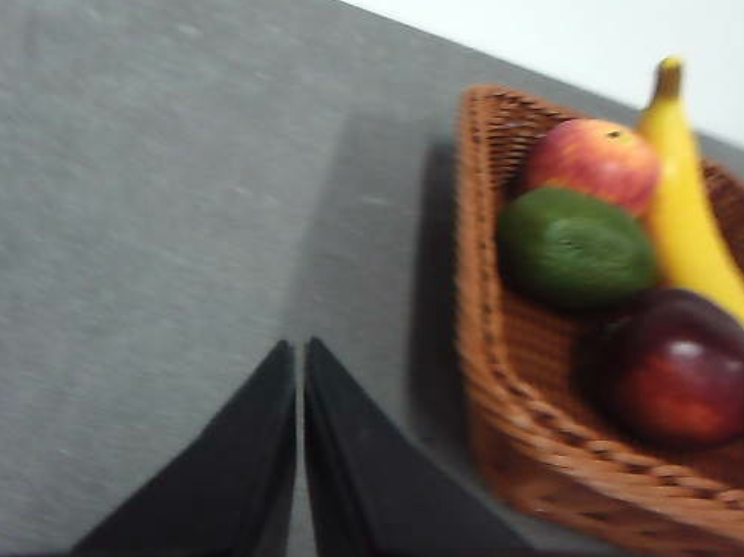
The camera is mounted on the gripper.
> After mirroring the image left-to-right, would the green fruit @ (x=573, y=250) sit to the right or left of the banana?
(A) right (B) left
(A) right
> To crop this photo so the banana stays in but the green fruit @ (x=573, y=250) is cut off, which side should I trim from, left or right?
(A) right (B) left
(B) left
